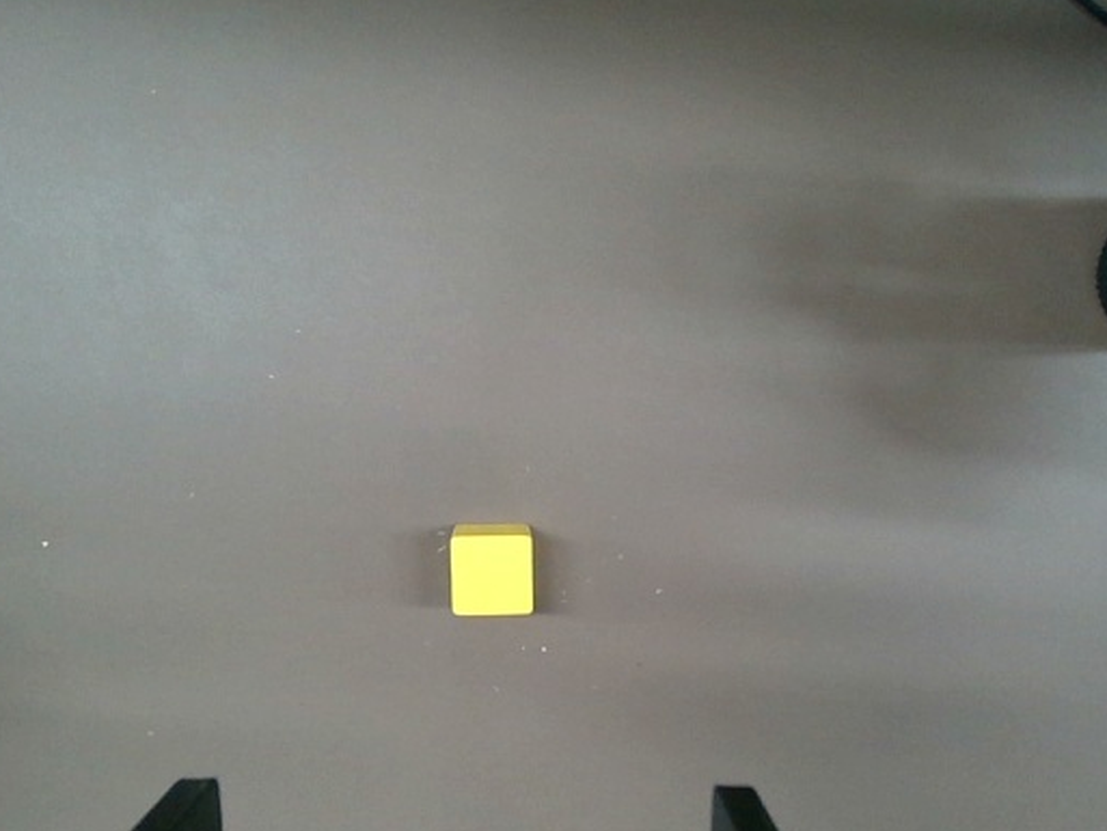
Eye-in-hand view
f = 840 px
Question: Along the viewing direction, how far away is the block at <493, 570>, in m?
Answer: Roughly 0.512 m.

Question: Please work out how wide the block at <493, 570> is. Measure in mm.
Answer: Roughly 51 mm.

